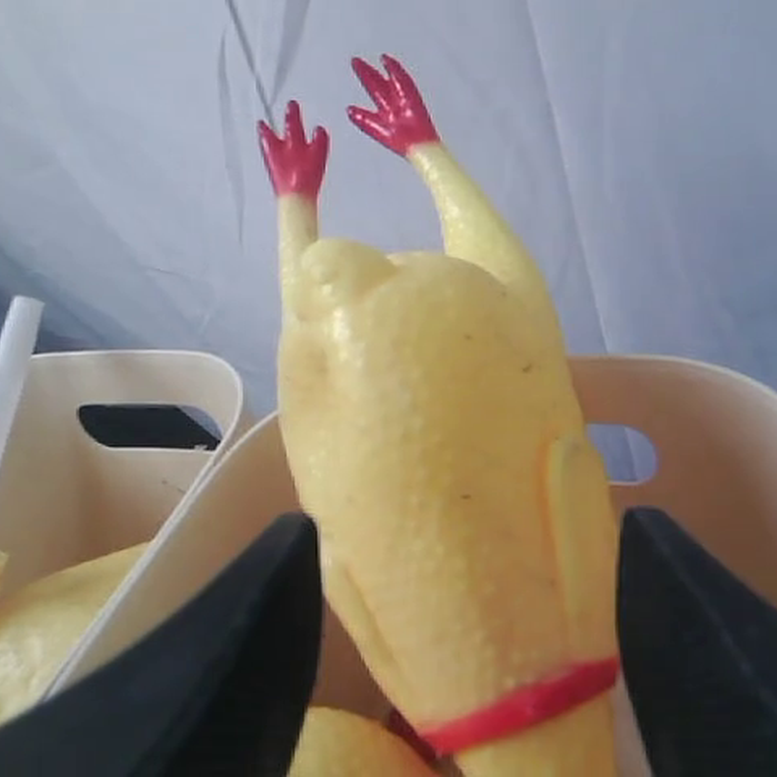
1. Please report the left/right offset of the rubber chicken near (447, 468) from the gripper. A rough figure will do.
left 4mm
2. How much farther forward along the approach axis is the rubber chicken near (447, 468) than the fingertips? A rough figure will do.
62mm
